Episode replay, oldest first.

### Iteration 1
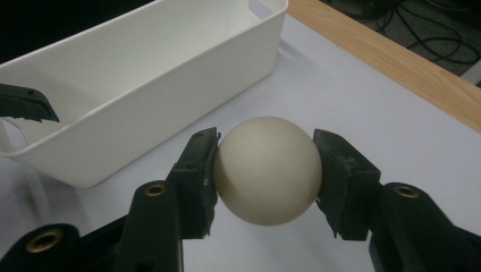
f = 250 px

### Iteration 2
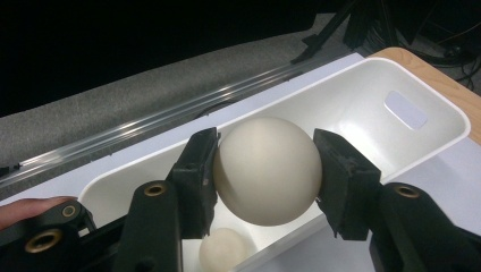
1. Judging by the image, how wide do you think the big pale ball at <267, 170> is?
around 0.037 metres
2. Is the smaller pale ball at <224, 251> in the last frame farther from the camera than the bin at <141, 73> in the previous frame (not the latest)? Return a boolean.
false
